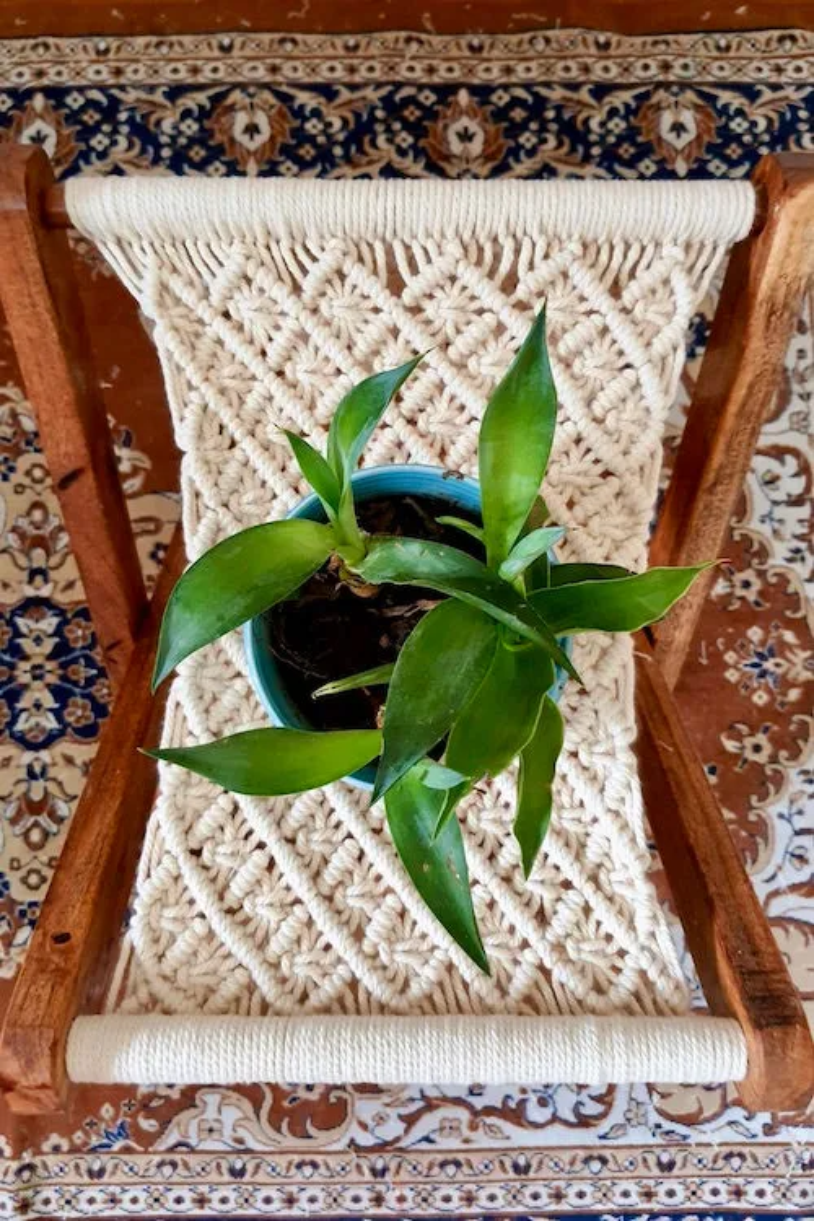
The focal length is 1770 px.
How about the blue ceramic pot seen at (315, 512), does it exceed 9.7 cm across? Reply YES or NO.
Answer: YES
How wide is the potted plant seen at (412, 630), so I know how far to open the claw (cm)?
Answer: 22.7 cm
How long is the wooden dowel rod seen at (62, 212), as best you can tell (cm)?
Answer: 37.4 cm
What's the actual width across the green leaf seen at (515, 443) (cm)?
Answer: 3.1 cm
What's the range from the camera to the wooden dowel rod seen at (62, 212) (cm)?
Answer: 91.8 cm
